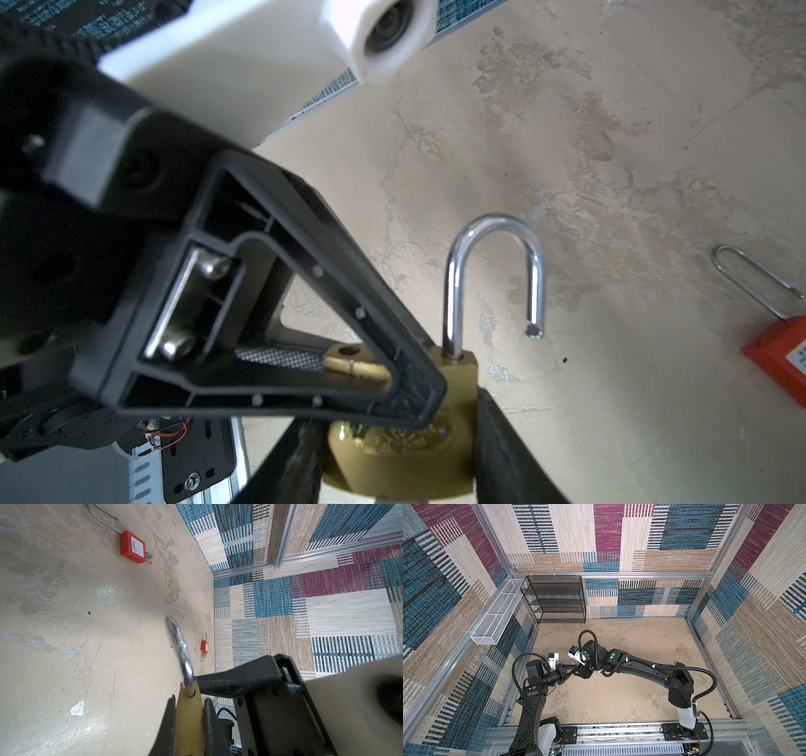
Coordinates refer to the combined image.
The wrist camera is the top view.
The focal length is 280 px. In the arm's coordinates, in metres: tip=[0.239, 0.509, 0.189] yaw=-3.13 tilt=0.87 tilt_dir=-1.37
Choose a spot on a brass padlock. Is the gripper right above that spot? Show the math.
Brass padlock: pixel (405, 458)
Where the gripper would land: (396, 410)
Error right in the image: about 0.005 m
Error up in the image: about -0.010 m
Image right, in the arm's axes = (cos(yaw), sin(yaw)) = (cos(-3.13), sin(-3.13)) = (-1.000, -0.012)
Image up, in the arm's axes = (-sin(yaw), cos(yaw)) = (0.012, -1.000)
Move = error right * image right + error up * image up = 0.005 * (-1.000, -0.012) + (-0.010) * (0.012, -1.000) = (-0.005, 0.010) m
Goal = tip + move = (0.239, 0.509) + (-0.005, 0.010) = (0.234, 0.519) m
Length of the move = sqrt((-0.005)^2 + 0.010^2) = 0.011 m
Lined up (within 0.02 m)? 0.011 < 0.02, so yes
